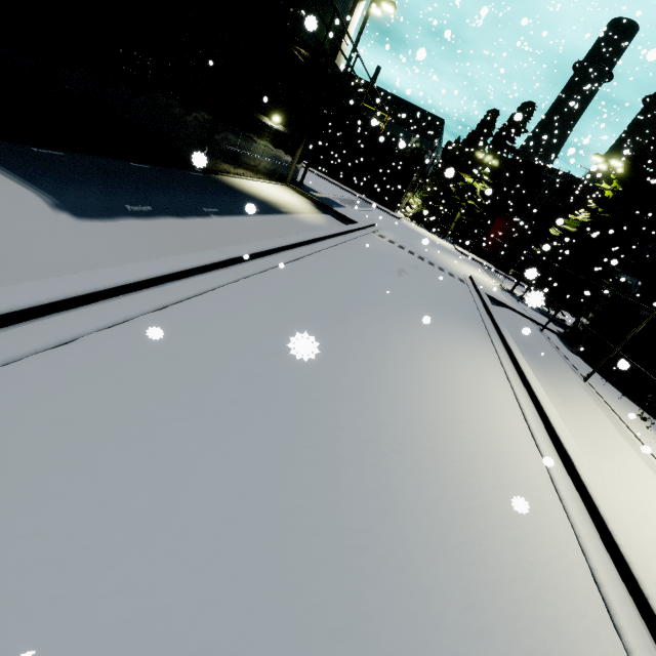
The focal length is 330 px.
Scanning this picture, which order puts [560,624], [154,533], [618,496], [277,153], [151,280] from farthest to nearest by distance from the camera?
[277,153]
[618,496]
[151,280]
[560,624]
[154,533]

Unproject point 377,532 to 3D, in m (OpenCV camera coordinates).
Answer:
(0.49, 2.00, 3.20)

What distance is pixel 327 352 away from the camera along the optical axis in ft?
18.6

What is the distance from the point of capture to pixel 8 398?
2.72 metres

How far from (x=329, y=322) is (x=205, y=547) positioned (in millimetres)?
4710

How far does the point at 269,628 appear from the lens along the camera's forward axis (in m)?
2.23

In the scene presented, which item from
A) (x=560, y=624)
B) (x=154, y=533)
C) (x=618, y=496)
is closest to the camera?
(x=154, y=533)

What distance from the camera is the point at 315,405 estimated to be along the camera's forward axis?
4.36m

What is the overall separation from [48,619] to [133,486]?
2.77ft

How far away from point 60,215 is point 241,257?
3.05m

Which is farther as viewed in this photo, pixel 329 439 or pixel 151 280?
pixel 151 280

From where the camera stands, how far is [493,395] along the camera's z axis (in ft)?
24.2

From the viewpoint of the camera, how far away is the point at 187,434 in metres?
3.17

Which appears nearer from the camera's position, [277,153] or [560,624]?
[560,624]

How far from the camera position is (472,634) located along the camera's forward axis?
279 cm

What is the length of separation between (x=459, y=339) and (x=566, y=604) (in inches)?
271

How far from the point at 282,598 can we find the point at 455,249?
39.9 metres

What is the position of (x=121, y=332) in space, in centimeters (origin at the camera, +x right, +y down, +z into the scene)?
(-245, 5, 390)

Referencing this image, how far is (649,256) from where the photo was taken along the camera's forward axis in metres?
15.0

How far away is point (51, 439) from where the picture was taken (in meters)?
2.61

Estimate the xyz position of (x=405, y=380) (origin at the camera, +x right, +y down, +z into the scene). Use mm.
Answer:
(1431, 976, 6066)

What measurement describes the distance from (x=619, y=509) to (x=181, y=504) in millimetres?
7492

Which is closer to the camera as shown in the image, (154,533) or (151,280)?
(154,533)
